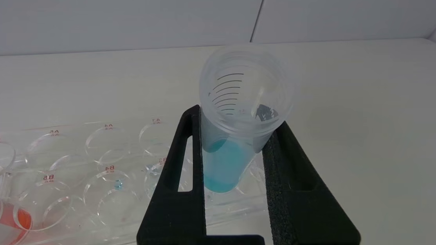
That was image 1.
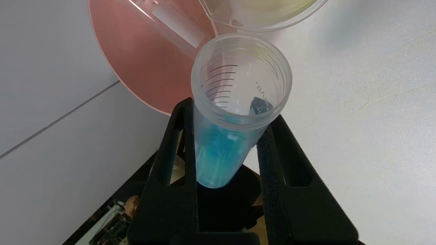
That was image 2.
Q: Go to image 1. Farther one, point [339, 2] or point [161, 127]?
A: Point [339, 2].
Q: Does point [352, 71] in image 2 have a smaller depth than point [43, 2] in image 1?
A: Yes.
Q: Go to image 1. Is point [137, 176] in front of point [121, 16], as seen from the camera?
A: Yes.
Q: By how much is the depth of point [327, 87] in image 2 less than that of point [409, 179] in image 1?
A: 2.2 inches.
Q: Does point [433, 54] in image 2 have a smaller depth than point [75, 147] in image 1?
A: Yes.
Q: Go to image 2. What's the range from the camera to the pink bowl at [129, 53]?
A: 10.9 inches.
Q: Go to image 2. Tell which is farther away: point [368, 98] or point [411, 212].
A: Point [411, 212].
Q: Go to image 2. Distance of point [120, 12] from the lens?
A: 10.0 inches.
